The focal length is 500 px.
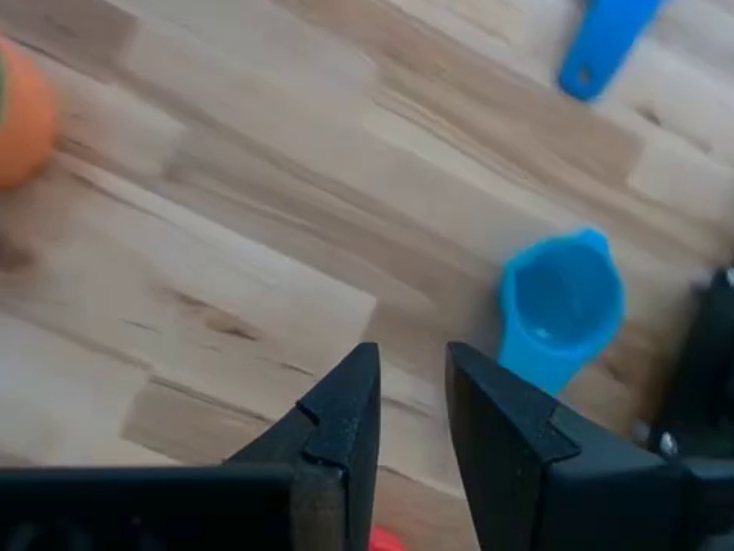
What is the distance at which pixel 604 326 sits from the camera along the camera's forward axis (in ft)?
0.92

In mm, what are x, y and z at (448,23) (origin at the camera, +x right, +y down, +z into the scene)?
(50, -155, 304)

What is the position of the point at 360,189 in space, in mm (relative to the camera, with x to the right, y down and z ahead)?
(-4, -52, 296)

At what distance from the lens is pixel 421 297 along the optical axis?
0.30 meters

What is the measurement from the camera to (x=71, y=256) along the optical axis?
0.28 metres

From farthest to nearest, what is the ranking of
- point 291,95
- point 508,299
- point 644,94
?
point 644,94, point 291,95, point 508,299

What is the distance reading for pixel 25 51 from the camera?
28.0 cm

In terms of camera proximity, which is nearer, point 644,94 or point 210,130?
point 210,130

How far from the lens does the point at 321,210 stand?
29.4 cm

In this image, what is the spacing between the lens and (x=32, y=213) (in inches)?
10.98

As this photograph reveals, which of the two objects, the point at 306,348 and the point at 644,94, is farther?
the point at 644,94

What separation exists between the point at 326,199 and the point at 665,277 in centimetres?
22.1

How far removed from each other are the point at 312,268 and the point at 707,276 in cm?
25.2

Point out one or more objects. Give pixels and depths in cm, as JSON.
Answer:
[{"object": "teal cup", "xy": [560, 308], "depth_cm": 30.0}]

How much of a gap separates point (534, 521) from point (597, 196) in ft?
0.94

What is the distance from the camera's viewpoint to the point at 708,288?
29.4cm

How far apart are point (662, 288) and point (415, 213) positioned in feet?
0.55

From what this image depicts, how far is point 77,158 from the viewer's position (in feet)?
0.93
